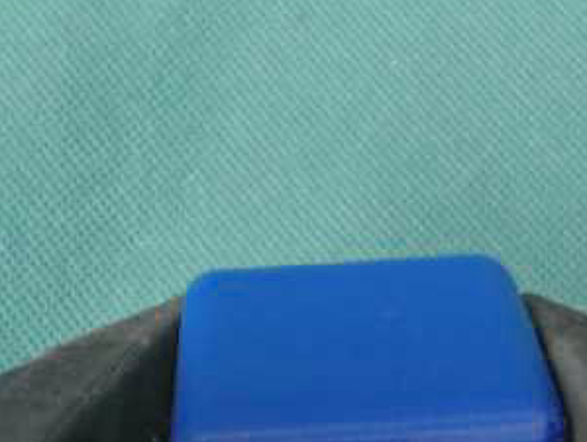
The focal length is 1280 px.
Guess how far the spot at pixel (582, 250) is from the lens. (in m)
about 0.212 metres
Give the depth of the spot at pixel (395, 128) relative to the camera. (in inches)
about 8.7 inches
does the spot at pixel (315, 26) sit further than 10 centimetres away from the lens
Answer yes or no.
yes
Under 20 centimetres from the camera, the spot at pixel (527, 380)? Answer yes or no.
yes
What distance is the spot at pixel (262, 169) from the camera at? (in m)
about 0.222 metres
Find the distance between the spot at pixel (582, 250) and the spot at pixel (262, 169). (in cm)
about 5.6 centimetres
